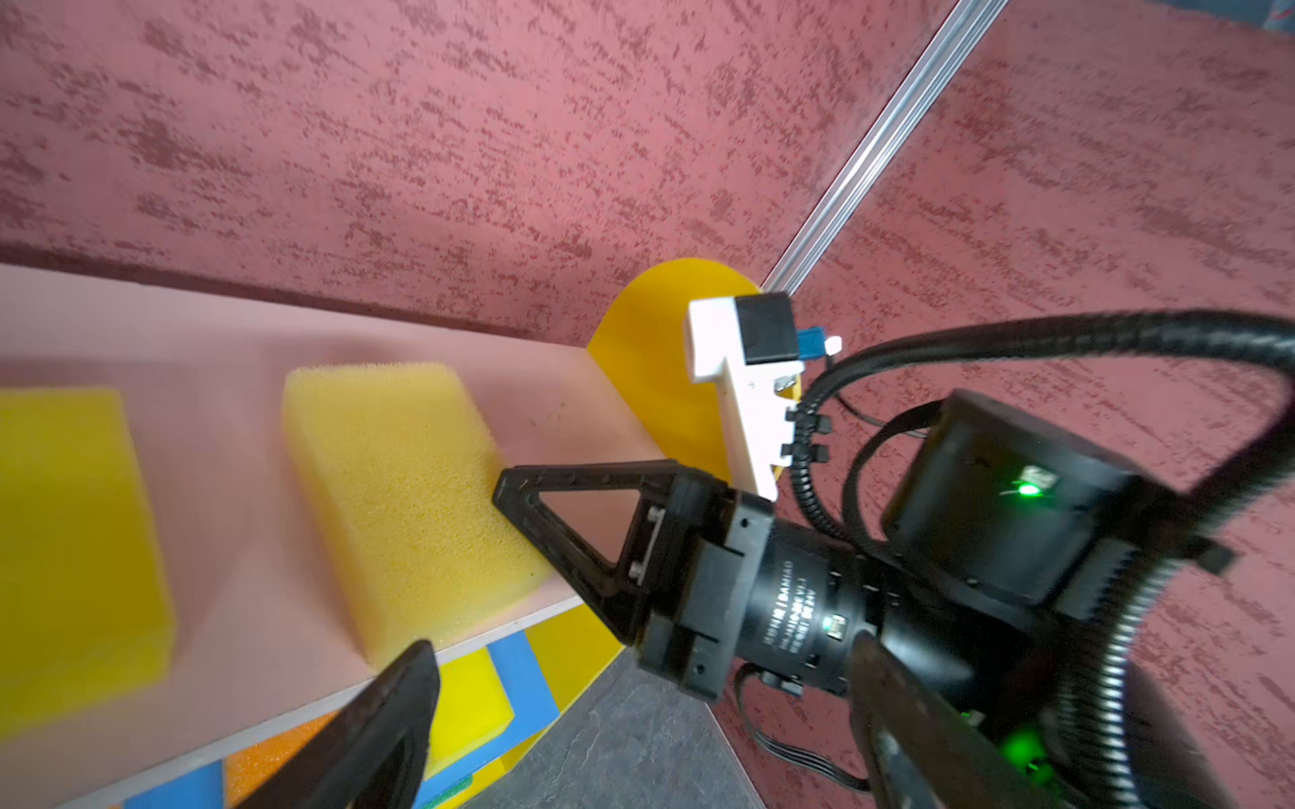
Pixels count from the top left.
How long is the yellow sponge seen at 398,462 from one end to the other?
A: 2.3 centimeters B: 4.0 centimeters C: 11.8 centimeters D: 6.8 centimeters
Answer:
C: 11.8 centimeters
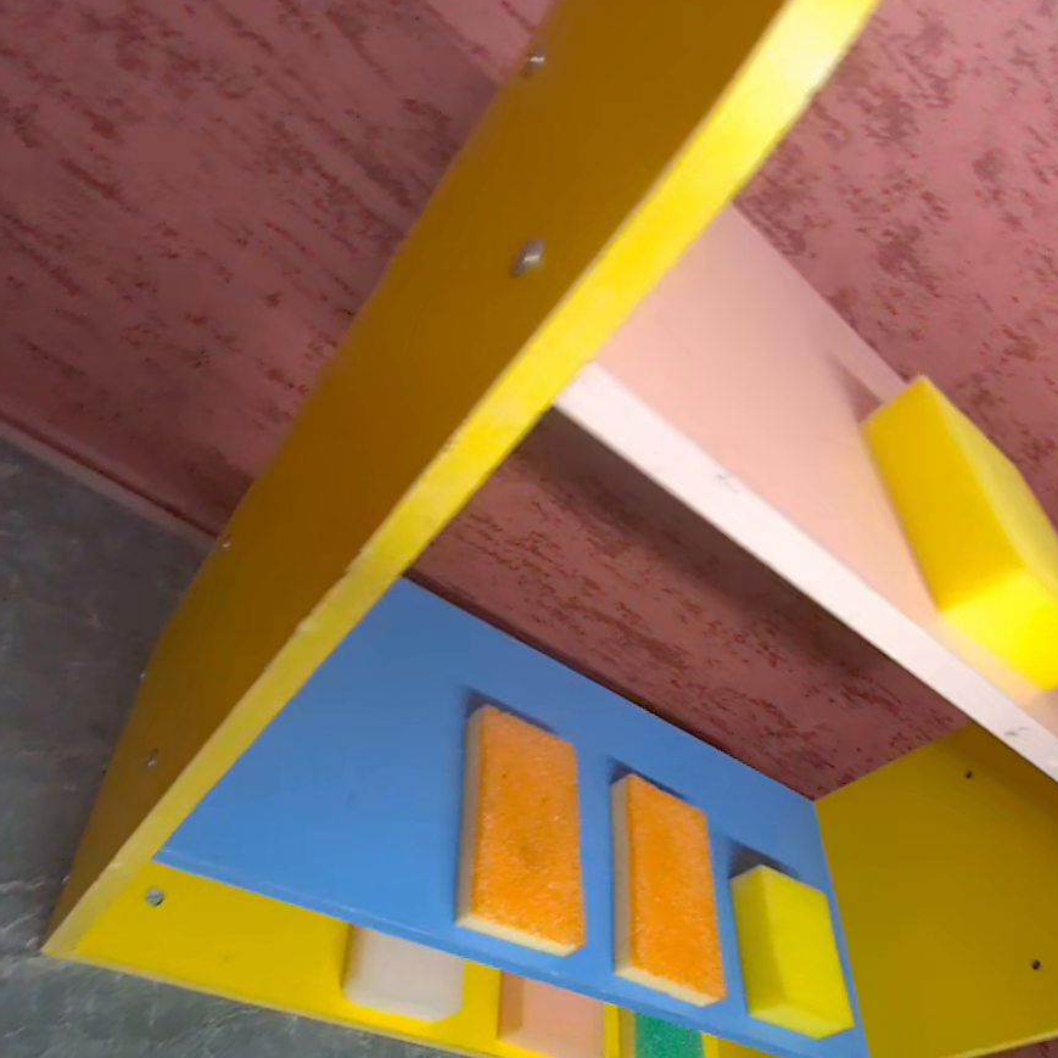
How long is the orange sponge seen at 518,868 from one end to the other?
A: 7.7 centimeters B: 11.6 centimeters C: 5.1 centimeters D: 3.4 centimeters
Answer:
B: 11.6 centimeters
